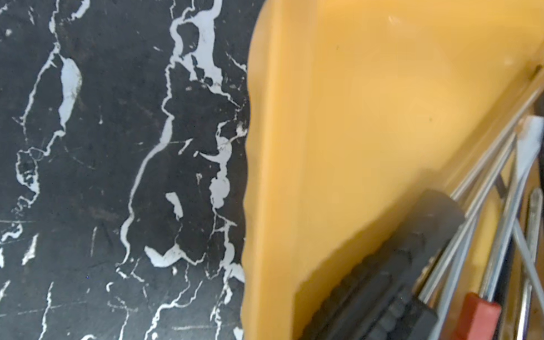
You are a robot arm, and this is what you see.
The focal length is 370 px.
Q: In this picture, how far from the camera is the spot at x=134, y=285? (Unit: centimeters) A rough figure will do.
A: 16 centimeters
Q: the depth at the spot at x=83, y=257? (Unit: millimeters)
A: 154 millimeters
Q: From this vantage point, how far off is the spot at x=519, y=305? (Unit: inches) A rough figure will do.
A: 6 inches
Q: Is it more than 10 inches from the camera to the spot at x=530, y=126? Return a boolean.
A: false
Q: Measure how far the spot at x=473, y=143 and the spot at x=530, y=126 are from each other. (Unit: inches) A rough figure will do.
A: 1 inch
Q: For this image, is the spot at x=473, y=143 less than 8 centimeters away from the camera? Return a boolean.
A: false
